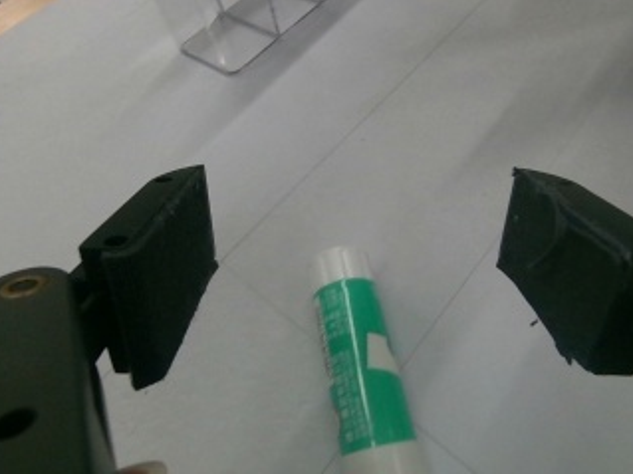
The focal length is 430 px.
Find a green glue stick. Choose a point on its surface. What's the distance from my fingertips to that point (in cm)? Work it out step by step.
Where the fingertips would meet: at (348, 217), depth ≈ 10.8 cm
Green glue stick: at (378, 439), depth ≈ 13.0 cm
Ahead = object depth - fingertip depth = 13.0 - 10.8 = 2.2 cm
Right of the fingertips ≈ 1.0 cm
Down from the fingertips ≈ 6.6 cm
Total distance = √(ahead² + right² + down²) = √(2.2² + 1.0² + 6.6²) = 7.0 cm
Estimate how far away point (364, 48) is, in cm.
26.0
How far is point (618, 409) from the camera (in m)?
0.146
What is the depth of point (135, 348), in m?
0.079
